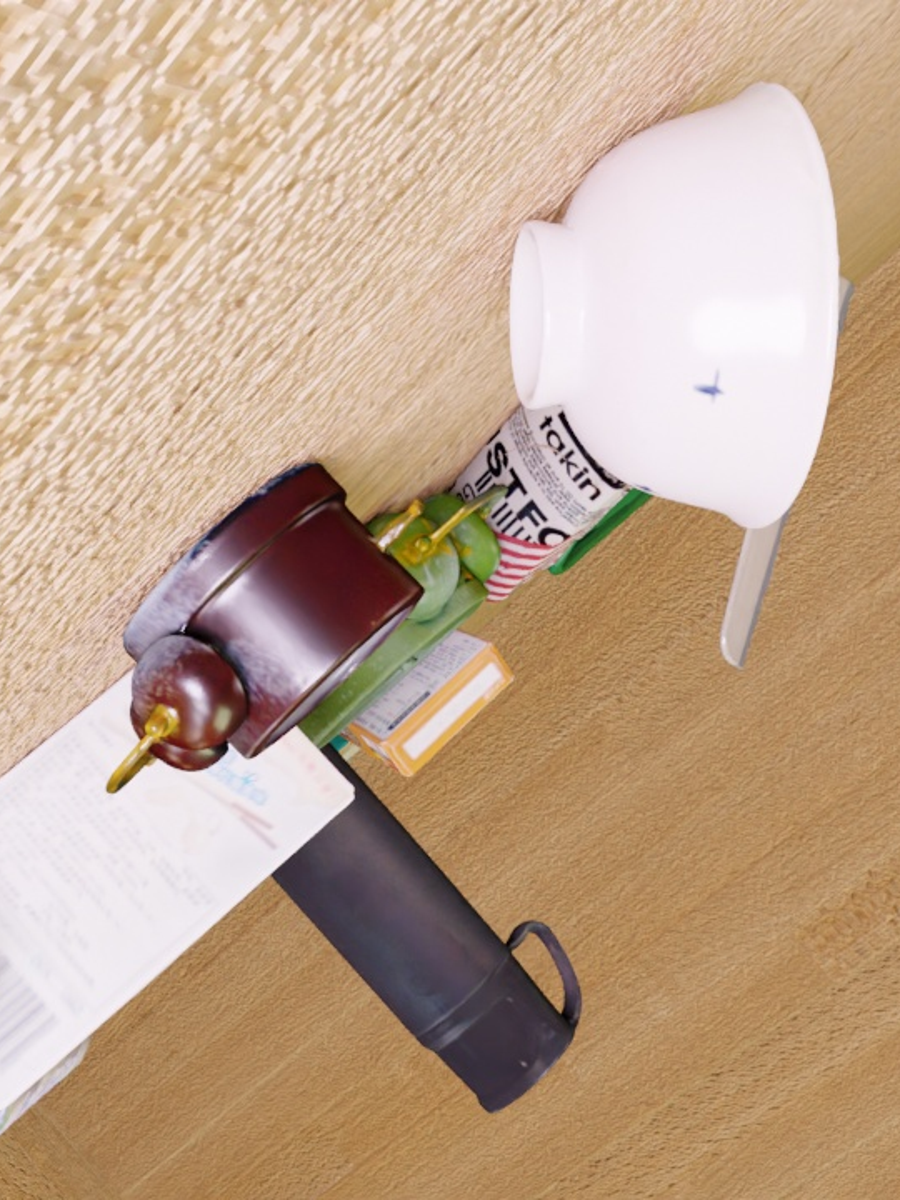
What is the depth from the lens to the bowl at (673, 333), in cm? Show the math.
Edges: (757, 83), (757, 527)
Real span parallel to the image plane ≈ 12.0 cm
Span in pixels = 527 − 83 = 444 px
Focal length ≈ 1530 px
Depth = focal length × real span / span in pixels = 1530 × 12.0 / 444 = 41.4 cm
